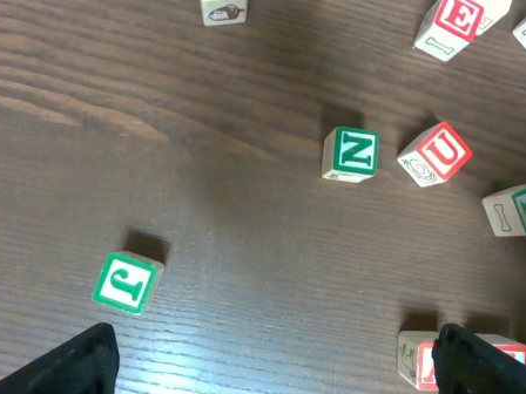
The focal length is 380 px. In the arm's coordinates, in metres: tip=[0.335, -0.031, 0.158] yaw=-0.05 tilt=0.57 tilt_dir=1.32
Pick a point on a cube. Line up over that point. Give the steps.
Cube: pixel (521, 211)
Where the gripper would land: (238, 284)
Gap right in the picture ≈ 0.187 m
Gap up in the picture ≈ 0.051 m
Picture right, in the arm's axes = (cos(yaw), sin(yaw)) = (cos(-0.05), sin(-0.05)) = (0.999, -0.050)
Picture up, in the arm's axes = (-sin(yaw), cos(yaw)) = (0.050, 0.999)
Move = gap right · picture right + gap up · picture up = 0.187 · (0.999, -0.050) + 0.051 · (0.050, 0.999) = (0.189, 0.042) m
New position = tip + move = (0.335, -0.031) + (0.189, 0.042) = (0.524, 0.011) m
Length of the move = √(0.189² + 0.042²) = 0.194 m
Lined up to begin with (within 0.02 m)? 0.194 ≥ 0.02, so no
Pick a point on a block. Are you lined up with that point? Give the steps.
Block: pixel (133, 271)
Where the gripper would land: (238, 284)
Gap right in the picture ≈ -0.064 m
Gap up in the picture ≈ 0.010 m
Picture right, in the arm's axes = (cos(yaw), sin(yaw)) = (cos(-0.05), sin(-0.05)) = (0.999, -0.050)
Picture up, in the arm's axes = (-sin(yaw), cos(yaw)) = (0.050, 0.999)
Move = gap right · picture right + gap up · picture up = -0.064 · (0.999, -0.050) + 0.010 · (0.050, 0.999) = (-0.063, 0.013) m
New position = tip + move = (0.335, -0.031) + (-0.063, 0.013) = (0.272, -0.018) m
Length of the move = √((-0.063)² + 0.013²) = 0.064 m
Lined up (within 0.02 m)? 0.064 ≥ 0.02, so no
